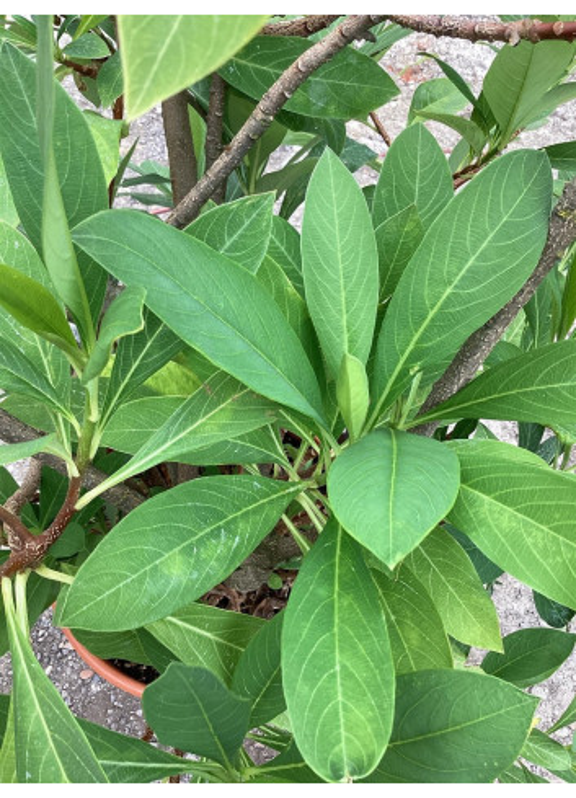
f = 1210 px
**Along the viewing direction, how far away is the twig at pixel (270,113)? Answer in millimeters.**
654 millimeters

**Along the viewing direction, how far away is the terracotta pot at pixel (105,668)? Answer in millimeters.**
949 millimeters

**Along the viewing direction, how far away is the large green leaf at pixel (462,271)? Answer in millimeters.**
598 millimeters

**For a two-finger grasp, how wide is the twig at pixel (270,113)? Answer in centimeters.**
1.1 centimeters

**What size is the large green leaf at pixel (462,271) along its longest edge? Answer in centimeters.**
15.4 centimeters

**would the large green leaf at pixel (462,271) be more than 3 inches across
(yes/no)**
no

